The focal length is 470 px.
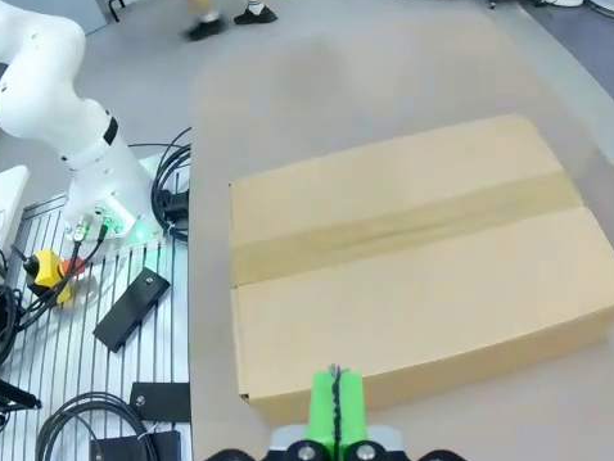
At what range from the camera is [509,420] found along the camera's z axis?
38.2 centimetres

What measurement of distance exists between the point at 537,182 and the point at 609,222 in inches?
6.37

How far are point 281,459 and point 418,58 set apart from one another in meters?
0.77

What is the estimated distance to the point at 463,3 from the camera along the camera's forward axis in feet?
8.34

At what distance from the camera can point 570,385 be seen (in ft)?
1.26

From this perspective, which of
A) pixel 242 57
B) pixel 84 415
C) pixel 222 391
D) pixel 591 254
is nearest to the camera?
pixel 591 254

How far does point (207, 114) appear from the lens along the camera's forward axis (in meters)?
0.77

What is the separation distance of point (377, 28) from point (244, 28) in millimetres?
2209

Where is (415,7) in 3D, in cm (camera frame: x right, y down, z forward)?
(66.7, -140.8, 258.2)

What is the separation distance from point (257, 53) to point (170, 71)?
201.5 cm

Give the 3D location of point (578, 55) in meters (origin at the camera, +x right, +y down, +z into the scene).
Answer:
(1.467, -0.988, 2.073)

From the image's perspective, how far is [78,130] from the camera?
65.7 centimetres

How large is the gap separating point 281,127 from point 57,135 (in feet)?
1.16

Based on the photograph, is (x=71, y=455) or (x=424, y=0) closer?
(x=71, y=455)

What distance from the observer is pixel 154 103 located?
2433 mm

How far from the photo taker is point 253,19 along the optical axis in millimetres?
2827

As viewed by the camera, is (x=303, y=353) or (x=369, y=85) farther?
(x=369, y=85)

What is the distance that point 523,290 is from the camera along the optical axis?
0.35 m

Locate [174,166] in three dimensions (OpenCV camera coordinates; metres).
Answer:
(-0.257, -0.127, 0.859)

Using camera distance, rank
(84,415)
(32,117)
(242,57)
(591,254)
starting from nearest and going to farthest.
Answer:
1. (591,254)
2. (32,117)
3. (84,415)
4. (242,57)

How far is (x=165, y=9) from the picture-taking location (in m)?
3.36

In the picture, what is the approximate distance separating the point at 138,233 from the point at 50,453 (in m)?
0.42

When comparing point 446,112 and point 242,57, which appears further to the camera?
point 242,57
